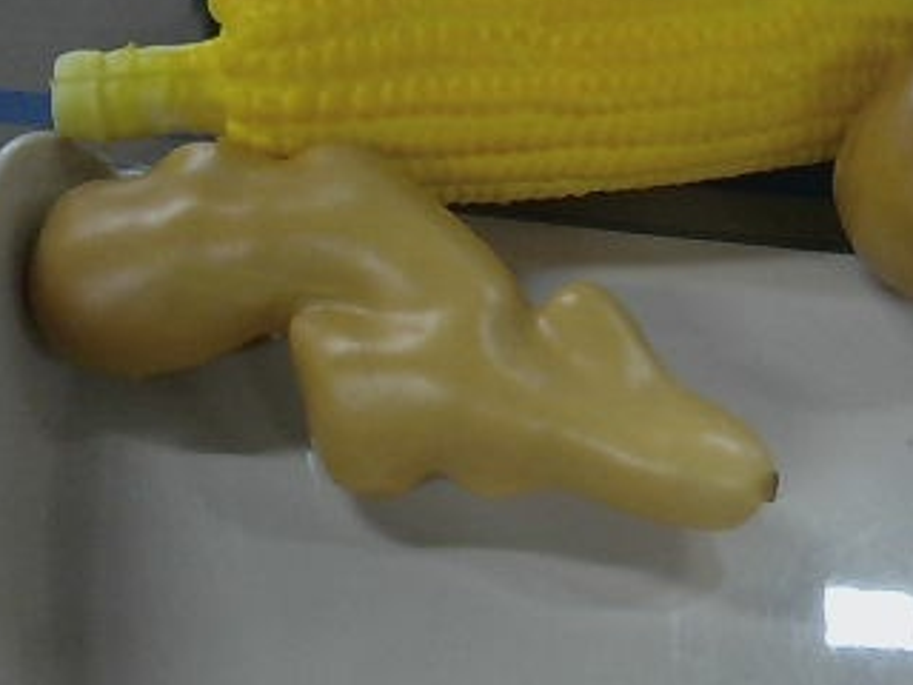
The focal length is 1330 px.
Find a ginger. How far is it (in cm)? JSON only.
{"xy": [432, 372], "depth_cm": 21.2}
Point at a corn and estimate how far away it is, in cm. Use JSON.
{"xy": [512, 67], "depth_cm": 23.1}
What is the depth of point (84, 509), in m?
0.232
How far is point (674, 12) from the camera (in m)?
0.237
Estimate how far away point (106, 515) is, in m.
0.232
